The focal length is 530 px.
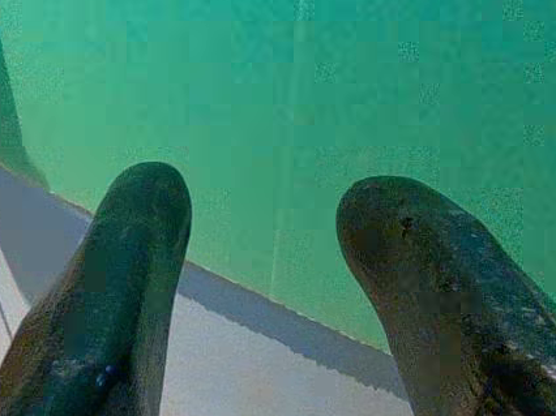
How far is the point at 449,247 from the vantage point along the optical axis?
7.3 centimetres

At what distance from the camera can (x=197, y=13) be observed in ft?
0.561

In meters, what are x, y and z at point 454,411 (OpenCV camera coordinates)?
(0.022, 0.025, 0.070)

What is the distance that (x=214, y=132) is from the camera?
0.191 metres

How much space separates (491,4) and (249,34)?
72mm

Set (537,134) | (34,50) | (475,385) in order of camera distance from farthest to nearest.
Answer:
(34,50) > (537,134) > (475,385)

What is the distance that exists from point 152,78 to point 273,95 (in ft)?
0.179

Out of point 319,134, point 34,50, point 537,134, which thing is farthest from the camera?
point 34,50

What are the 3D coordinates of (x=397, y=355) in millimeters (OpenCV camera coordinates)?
(19, 24, 90)

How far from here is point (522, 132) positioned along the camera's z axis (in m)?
0.139

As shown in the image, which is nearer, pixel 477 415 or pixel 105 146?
pixel 477 415

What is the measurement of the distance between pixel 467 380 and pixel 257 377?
21.4 centimetres

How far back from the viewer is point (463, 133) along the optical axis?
0.480 feet

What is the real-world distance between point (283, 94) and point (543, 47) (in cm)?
7.4

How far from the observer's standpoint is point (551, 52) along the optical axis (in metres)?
0.127

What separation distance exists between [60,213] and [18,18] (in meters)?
0.118

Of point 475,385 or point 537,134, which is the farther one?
point 537,134

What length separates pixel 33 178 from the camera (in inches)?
10.88

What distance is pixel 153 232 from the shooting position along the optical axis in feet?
0.234

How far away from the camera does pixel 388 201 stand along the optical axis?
0.087m

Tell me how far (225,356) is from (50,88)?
0.159m

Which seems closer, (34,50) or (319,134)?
(319,134)

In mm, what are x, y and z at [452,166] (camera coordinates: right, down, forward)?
(49, -12, 152)
